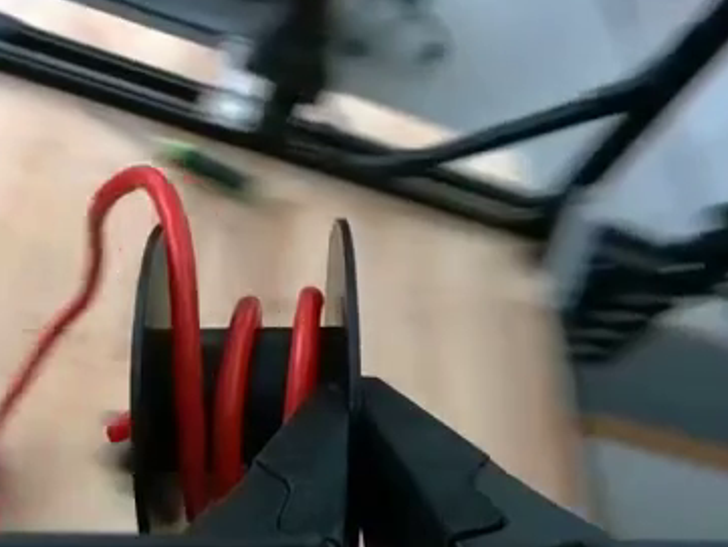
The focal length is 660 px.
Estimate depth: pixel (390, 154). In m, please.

That's 0.819 metres.

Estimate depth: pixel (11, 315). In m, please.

That's 0.532 metres.

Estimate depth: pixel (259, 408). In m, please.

That's 0.117 metres.

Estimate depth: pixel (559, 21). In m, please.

That's 3.489 metres.

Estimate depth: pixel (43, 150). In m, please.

That's 0.660 metres.

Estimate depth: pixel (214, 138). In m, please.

That's 0.765 metres.

